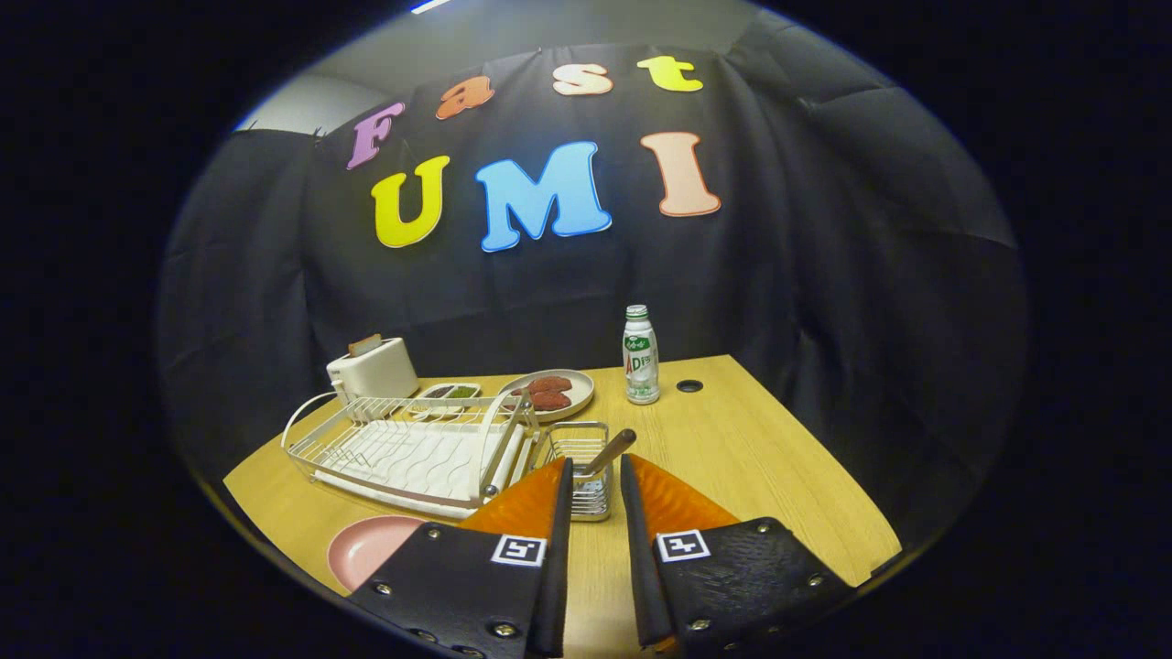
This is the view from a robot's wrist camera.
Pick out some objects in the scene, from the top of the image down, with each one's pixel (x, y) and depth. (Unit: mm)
- colorful foam letter: [567, 177]; 645 mm
- colorful foam letter: [687, 193]; 636 mm
- colorful foam letter: [390, 230]; 701 mm
- white bottle: [639, 346]; 495 mm
- white toaster: [385, 370]; 579 mm
- white plate: [581, 391]; 601 mm
- metal dish rack: [580, 442]; 428 mm
- metal dish rack: [442, 458]; 393 mm
- white tray: [423, 468]; 362 mm

